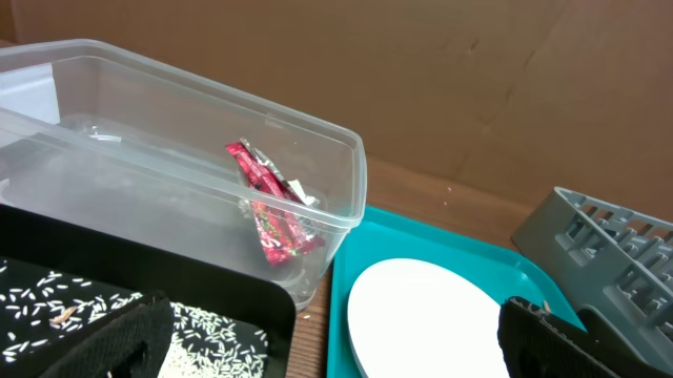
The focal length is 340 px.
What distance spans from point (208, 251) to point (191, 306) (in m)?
0.04

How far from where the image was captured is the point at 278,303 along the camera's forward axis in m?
0.25

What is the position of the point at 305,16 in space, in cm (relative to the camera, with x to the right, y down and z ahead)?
(-4.9, -26.3, 51.5)

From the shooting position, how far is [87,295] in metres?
0.24

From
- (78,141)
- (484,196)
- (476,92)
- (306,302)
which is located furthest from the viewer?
(484,196)

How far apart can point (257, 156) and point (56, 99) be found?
20.5cm

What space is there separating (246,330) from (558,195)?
1.527 ft

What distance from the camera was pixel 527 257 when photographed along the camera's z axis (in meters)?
0.51

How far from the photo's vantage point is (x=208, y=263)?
24.3 centimetres

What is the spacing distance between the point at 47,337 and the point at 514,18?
0.65 m

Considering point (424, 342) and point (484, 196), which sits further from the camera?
point (484, 196)

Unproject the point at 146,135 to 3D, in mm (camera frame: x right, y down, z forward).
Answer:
(-227, -64, 403)

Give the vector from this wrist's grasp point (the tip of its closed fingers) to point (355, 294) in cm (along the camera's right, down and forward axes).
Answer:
(1.7, 5.7, 20.1)

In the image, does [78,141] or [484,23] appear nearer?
[78,141]

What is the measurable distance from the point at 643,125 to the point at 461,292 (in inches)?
21.33

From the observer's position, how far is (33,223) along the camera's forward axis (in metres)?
0.23

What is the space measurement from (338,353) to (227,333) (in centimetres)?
8.6

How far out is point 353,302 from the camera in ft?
0.95

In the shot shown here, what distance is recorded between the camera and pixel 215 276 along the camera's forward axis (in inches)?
9.69

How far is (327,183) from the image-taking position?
40.6 cm

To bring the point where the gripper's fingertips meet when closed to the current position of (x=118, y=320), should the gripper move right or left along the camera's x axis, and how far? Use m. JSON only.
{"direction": "left", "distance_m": 0.047}

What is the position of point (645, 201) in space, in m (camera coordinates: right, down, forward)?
(0.634, 0.023, 0.698)

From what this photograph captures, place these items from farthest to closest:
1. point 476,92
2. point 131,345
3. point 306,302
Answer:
point 476,92, point 306,302, point 131,345

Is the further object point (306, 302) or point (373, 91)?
point (373, 91)

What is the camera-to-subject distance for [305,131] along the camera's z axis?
1.272 ft

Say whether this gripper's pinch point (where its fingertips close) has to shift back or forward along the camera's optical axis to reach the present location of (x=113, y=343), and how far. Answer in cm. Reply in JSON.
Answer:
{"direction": "back", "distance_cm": 2.5}

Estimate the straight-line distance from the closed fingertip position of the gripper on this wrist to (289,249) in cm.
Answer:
16.6
